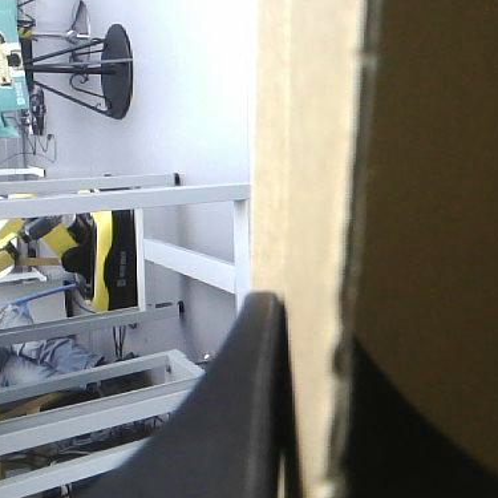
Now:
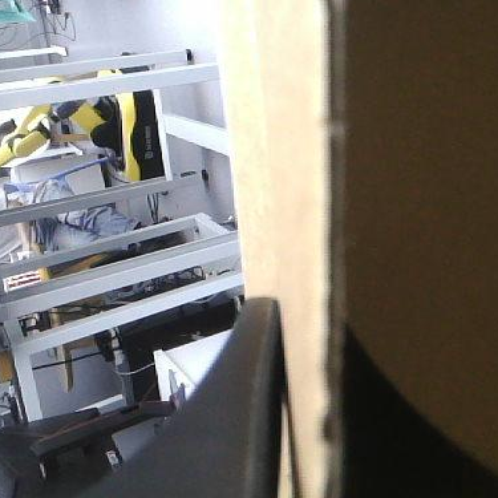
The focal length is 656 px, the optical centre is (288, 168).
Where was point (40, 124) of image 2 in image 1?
[9, 243]
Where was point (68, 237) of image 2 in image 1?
[21, 371]
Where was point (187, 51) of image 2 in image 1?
[175, 174]
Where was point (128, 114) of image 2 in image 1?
[104, 237]
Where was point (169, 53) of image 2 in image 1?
[154, 176]
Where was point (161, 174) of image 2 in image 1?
[133, 304]
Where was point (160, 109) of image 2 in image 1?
[140, 232]
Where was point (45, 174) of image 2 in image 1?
[5, 299]
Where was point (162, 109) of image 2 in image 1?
[143, 232]
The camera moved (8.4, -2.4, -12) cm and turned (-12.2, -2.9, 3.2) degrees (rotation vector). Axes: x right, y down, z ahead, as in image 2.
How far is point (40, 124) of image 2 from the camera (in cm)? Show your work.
Match in image 1: (9, 243)
Lens distortion: small
Without the rotation = (9, 243) rotated by (12.2, 2.9, -3.2) degrees = (49, 117)
Parallax in x = 49 - 40 = 9 px, too small to triangulate
Depth by eye ≈ 313.6 cm
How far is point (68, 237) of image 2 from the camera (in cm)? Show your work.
Match in image 1: (21, 371)
Lens distortion: small
Without the rotation = (21, 371) rotated by (12.2, 2.9, -3.2) degrees = (77, 236)
Parallax in x = 77 - 68 = 9 px, too small to triangulate
Depth by eye ≈ 324.8 cm
